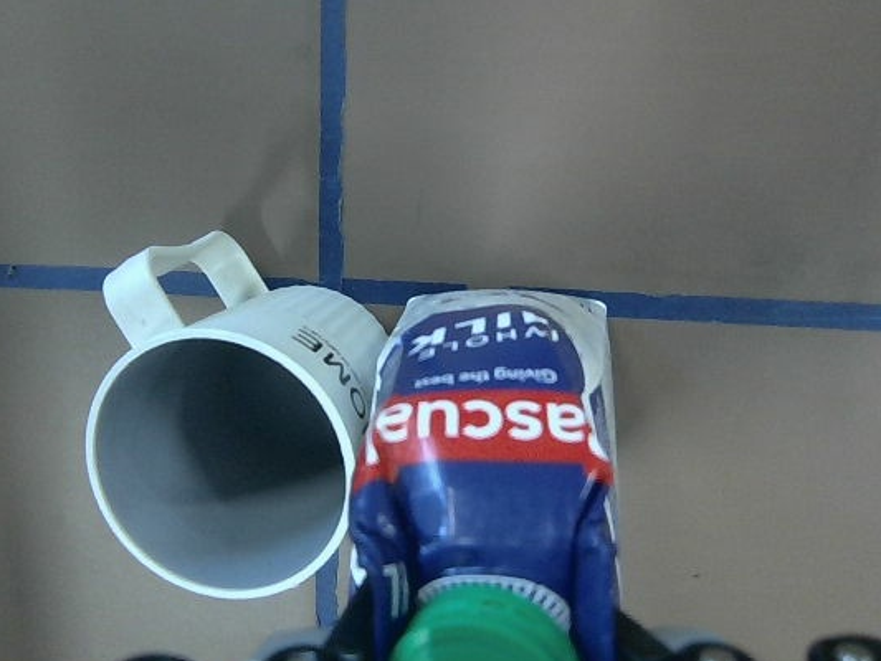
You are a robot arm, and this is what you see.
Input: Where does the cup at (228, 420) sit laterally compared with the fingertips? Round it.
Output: left: 8 cm
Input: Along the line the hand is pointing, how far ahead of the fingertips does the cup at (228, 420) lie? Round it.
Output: 13 cm
